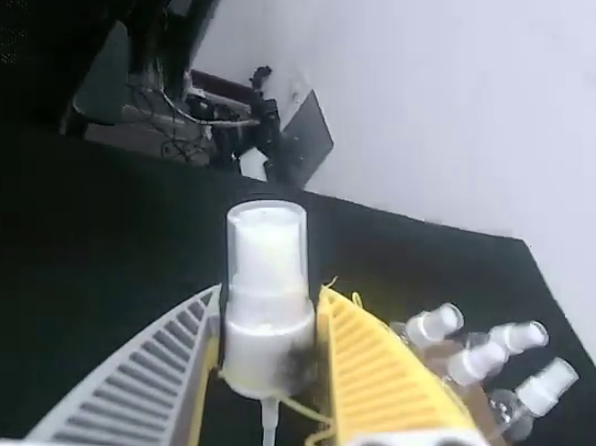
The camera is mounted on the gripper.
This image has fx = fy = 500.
What's the depth of point 196,75 in this frame? Reply in plain English.
Answer:
Estimated at 1874 mm.
Which is closest to the camera between point 470,345 and point 451,20? Reply in plain English.
Answer:
Point 470,345 is closer to the camera.
distance from camera to point 486,399? Reply in plain English.
Answer:
Estimated at 467 mm.
Please estimate how far point 470,345 lies from point 486,399. Reply in plain English.
Answer:
~49 mm
In the actual world, point 11,383 is how far from point 451,20? Reply in plain English.
Answer:
Estimated: 974 mm.
Less than 200 mm between the lens and point 11,383?
Answer:
no
How far into the scene is point 128,199, counting from the camera? Reply in plain English.
Answer:
485 mm from the camera.
Estimate how far point 196,75 lies from point 128,199 in the physical scene. Reply in plain English.
Answer:
About 1505 mm.
